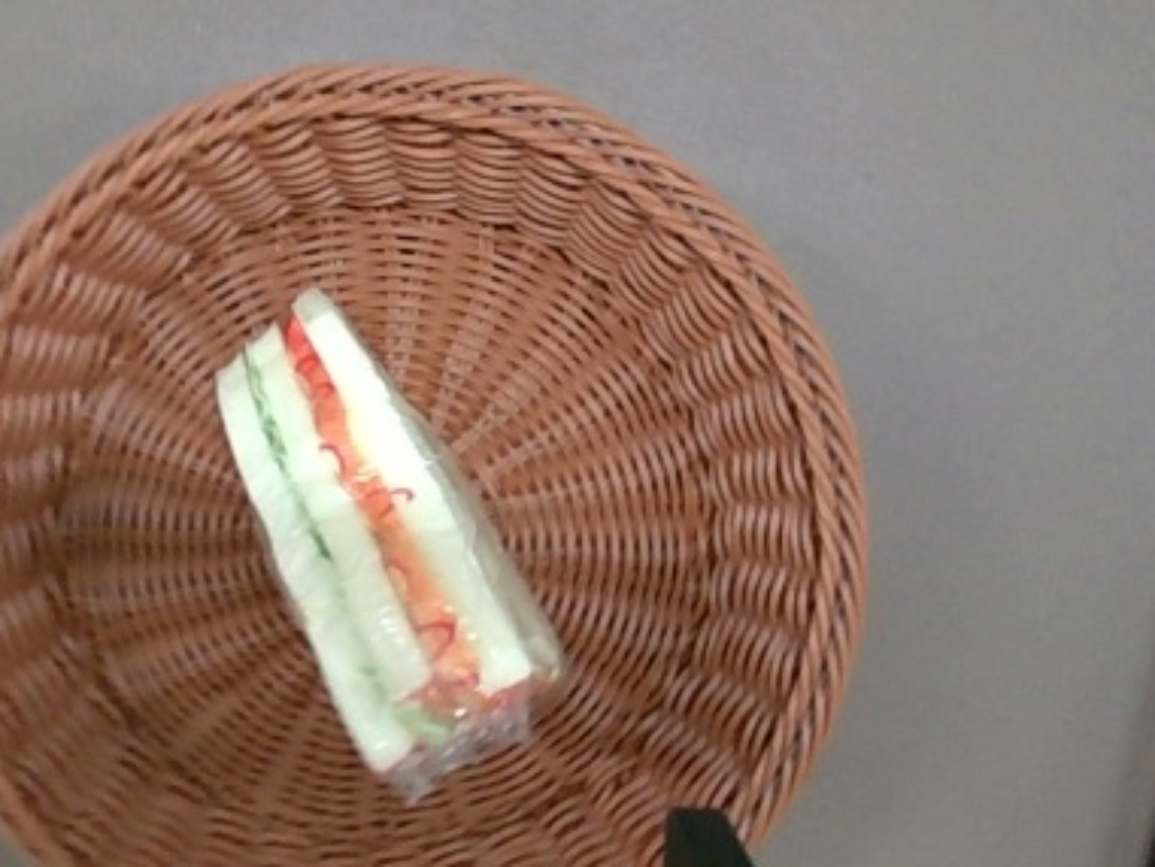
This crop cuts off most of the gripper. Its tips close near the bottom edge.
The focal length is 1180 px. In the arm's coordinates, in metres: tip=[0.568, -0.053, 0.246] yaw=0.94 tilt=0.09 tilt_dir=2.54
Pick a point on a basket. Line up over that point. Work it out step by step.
Basket: at (610, 356)
Where the gripper would land: (364, 620)
Error right in the picture ≈ 0.078 m
Error up in the picture ≈ 0.064 m
Picture right, in the arm's axes = (cos(yaw), sin(yaw)) = (cos(0.94), sin(0.94)) = (0.590, 0.808)
Picture up, in the arm's axes = (-sin(yaw), cos(yaw)) = (-0.808, 0.590)
Move = error right × picture right + error up × picture up = 0.078 × (0.590, 0.808) + 0.064 × (-0.808, 0.590) = (-0.006, 0.101) m
Goal = tip + move = (0.568, -0.053) + (-0.006, 0.101) = (0.562, 0.048) m
Length of the move = √((-0.006)² + 0.101²) = 0.101 m
Lined up before moving (within 0.02 m)? 0.101 ≥ 0.02, so no
